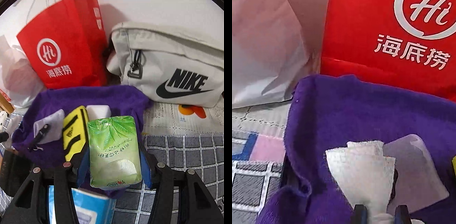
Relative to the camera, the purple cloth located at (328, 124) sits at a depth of 25.8 centimeters.
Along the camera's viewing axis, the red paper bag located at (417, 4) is 20.7 centimeters out.
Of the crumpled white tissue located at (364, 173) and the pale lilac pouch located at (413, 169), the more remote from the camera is the pale lilac pouch.
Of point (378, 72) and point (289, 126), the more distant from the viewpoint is point (378, 72).
